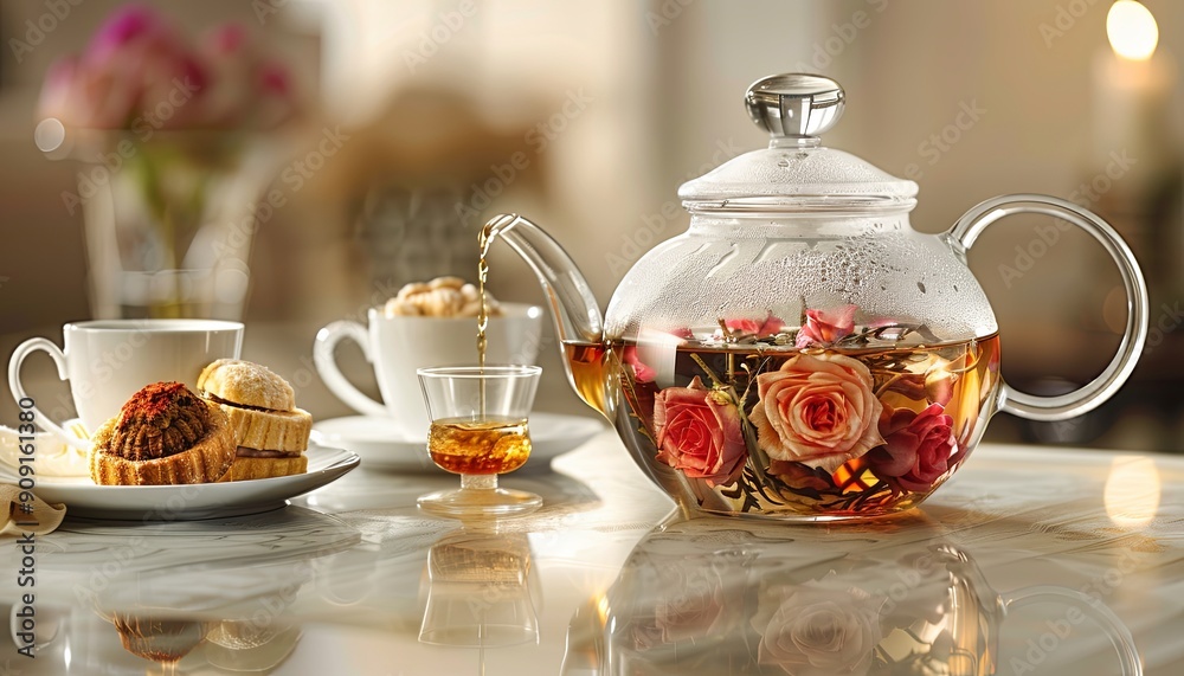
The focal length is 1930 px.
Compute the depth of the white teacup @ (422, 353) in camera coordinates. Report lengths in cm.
About 89.1 centimeters from the camera.
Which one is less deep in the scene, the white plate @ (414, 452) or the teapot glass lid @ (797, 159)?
The teapot glass lid is closer to the camera.
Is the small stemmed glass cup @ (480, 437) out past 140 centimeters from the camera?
No.
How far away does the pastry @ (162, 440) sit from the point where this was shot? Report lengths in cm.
That's 70.9 centimeters.
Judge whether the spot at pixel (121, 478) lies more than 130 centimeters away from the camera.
No.
